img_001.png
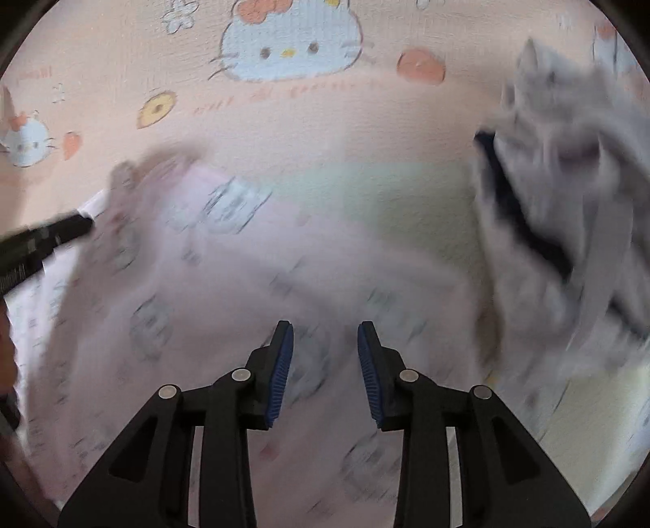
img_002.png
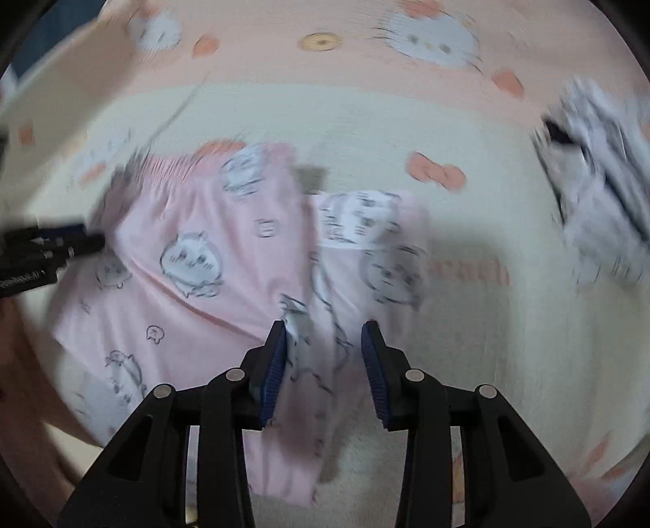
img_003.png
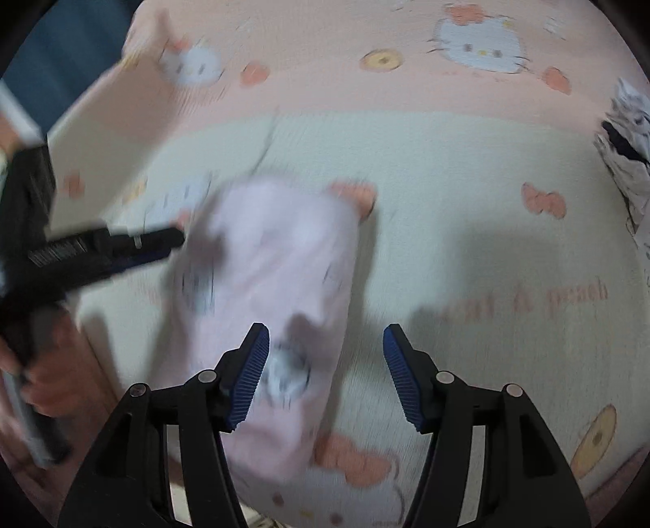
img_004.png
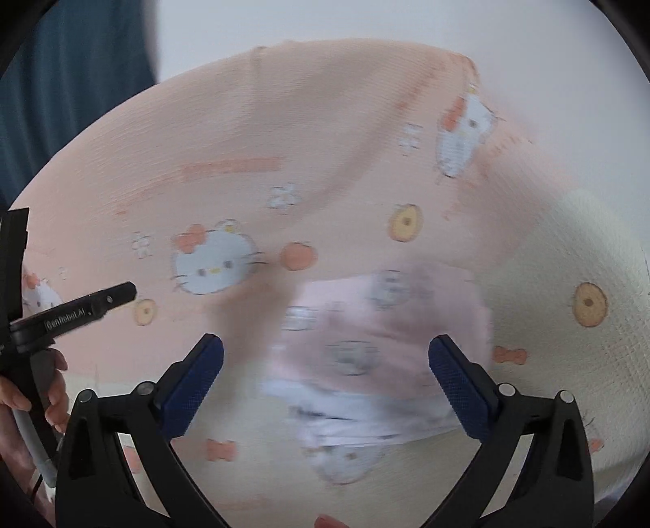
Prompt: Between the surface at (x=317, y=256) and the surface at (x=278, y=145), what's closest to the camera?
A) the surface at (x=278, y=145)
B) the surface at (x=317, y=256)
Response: A)

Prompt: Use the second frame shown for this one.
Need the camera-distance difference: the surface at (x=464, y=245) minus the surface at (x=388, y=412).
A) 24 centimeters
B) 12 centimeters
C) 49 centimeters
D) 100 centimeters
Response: B)

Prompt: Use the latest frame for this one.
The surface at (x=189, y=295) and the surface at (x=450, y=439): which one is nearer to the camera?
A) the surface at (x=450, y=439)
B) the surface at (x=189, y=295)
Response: A)

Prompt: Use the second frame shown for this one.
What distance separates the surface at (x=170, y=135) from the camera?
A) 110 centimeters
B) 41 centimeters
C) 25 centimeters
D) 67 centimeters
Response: C)

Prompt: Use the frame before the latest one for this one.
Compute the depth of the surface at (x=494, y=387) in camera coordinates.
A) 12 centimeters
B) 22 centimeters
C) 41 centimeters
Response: A)

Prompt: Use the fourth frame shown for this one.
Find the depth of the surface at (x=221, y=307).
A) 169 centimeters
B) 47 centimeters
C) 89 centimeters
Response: B)

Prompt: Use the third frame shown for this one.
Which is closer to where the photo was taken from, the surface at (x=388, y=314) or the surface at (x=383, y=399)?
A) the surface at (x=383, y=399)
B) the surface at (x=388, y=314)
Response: A)

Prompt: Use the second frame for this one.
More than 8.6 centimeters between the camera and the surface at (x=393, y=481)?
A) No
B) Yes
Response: B)

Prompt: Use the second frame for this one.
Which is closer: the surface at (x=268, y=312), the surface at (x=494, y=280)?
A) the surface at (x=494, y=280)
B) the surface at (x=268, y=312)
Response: B)

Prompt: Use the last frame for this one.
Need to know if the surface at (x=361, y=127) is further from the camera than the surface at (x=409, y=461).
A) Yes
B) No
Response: A)

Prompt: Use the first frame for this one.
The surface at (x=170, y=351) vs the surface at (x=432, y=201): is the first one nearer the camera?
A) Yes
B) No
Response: A)

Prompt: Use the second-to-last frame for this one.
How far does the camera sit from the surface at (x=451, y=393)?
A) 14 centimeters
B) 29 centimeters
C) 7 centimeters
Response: C)

